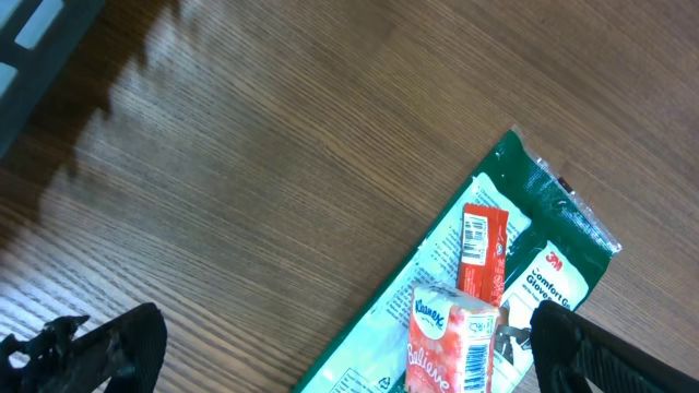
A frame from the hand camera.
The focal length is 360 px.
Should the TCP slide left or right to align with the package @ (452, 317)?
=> right
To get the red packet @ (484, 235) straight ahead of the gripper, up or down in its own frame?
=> down
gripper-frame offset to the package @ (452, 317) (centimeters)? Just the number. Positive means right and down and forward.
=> 5.5, 6.9, 7.1
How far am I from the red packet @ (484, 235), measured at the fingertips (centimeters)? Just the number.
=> 16.1
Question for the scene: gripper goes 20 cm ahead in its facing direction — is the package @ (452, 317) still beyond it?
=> no
